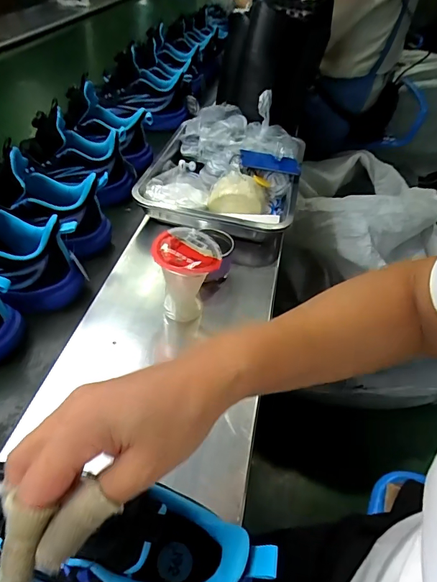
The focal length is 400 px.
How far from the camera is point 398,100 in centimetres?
160.3

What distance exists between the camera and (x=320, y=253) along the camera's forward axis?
101.1cm

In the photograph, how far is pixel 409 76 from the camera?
1638 mm

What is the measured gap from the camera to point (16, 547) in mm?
184

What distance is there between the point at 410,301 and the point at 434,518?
14.3cm

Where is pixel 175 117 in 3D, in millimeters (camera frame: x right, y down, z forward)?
(-106, -431, 992)

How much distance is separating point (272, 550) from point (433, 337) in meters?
0.182

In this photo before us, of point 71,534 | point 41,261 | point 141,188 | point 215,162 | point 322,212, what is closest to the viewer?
point 71,534

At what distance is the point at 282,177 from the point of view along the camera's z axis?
718mm

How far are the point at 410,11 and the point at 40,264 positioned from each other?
130.1cm

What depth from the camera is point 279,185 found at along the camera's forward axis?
72.4 cm

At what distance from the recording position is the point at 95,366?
70.9 cm

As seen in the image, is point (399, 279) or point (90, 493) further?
point (399, 279)

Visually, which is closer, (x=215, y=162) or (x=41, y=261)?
(x=41, y=261)

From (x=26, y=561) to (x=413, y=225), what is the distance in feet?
3.601

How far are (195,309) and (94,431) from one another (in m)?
0.325

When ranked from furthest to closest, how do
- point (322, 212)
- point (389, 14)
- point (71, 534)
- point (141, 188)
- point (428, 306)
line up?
point (389, 14) > point (322, 212) > point (141, 188) > point (428, 306) > point (71, 534)

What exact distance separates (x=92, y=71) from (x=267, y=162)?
1788 mm

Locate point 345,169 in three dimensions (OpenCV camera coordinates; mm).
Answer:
(404, -388, 1274)

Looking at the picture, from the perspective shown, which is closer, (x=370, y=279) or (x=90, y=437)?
(x=90, y=437)

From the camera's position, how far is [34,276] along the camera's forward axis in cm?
50.2

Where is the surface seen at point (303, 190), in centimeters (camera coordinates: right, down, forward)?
(25.4, -29.9, 119.0)

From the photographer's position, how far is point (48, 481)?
0.186m
